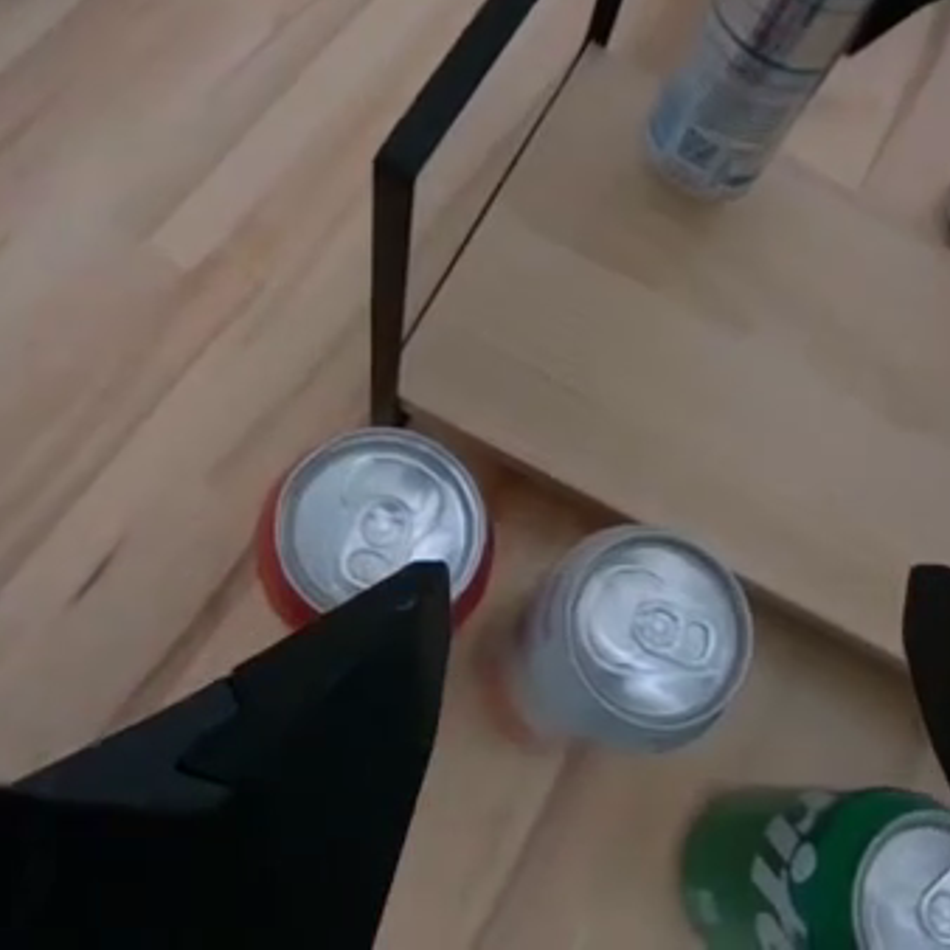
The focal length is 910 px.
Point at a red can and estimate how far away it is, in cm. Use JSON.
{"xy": [375, 526], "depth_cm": 24.0}
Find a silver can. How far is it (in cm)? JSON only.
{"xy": [639, 630], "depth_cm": 25.3}
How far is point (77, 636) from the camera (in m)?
0.320
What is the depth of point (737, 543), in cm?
35.5
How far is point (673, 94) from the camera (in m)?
0.357
